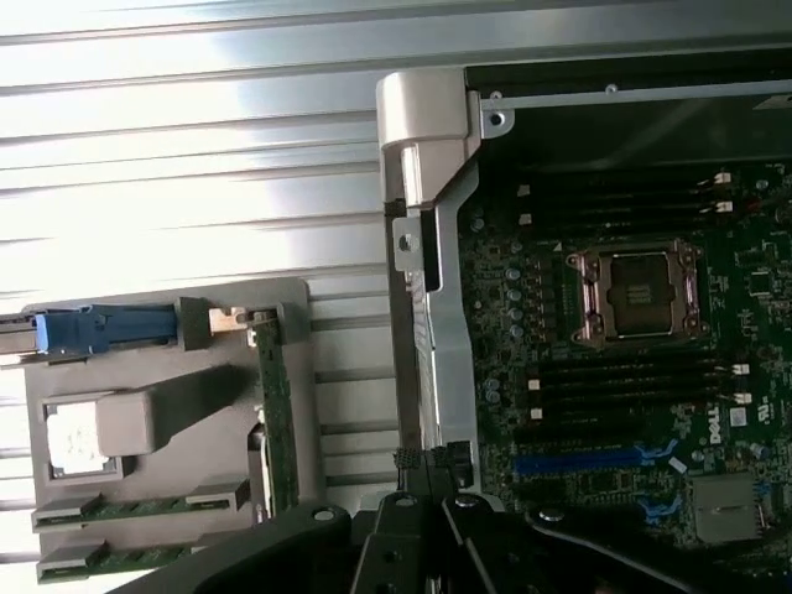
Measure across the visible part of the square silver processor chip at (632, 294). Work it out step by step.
Actual span: about 8.4 cm
Endpoints: (582, 298), (697, 289)
Span in pixels = sqrt((697 - 582)^2 + (298 - 289)^2) = 115 px
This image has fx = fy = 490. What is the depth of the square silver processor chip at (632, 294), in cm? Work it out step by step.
Distance from the camera = focal length * actual span / span in pixels = 490 * 8.4 / 115 = 35.8 cm
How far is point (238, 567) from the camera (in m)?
0.081
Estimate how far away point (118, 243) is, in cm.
37.1
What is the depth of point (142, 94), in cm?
37.3
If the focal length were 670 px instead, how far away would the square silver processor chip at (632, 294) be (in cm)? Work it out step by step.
Distance from the camera = focal length * actual span / span in pixels = 670 * 8.4 / 115 = 48.9 cm
